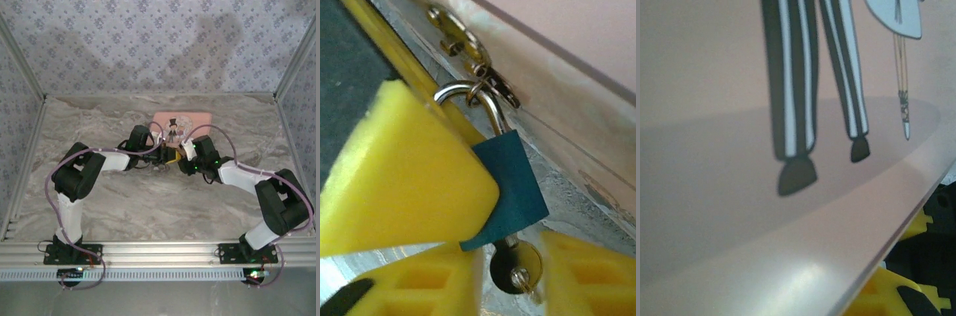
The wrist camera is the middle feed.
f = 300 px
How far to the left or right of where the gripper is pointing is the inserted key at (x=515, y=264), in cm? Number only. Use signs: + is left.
-0.1
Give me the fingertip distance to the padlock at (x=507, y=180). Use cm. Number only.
3.2
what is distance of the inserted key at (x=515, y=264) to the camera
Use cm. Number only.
8.3
